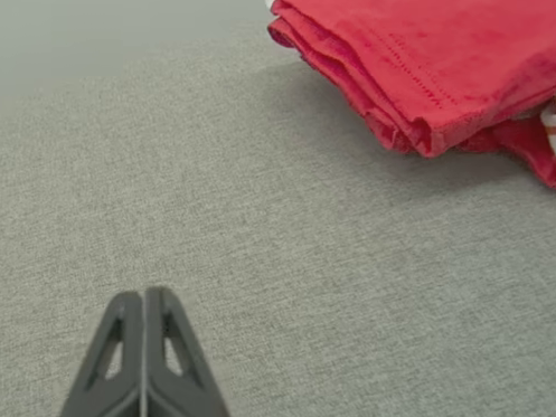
Prompt: How much farther than pixel (526, 220) is pixel (172, 18) from the camera?
Response: 49.4 centimetres

Prompt: Of pixel (246, 15) and the garment at (502, 30), which lies nearer to the camera?
Response: the garment at (502, 30)

Prompt: Estimate the extra distance from the camera to pixel (0, 44) compared with pixel (312, 77).
Response: 32.2 centimetres

Prompt: Compute the depth of pixel (534, 276) in camera coordinates.
Response: 22.5 centimetres

Prompt: Can you tell how far pixel (320, 89) is from the camera?
Response: 34.0 centimetres

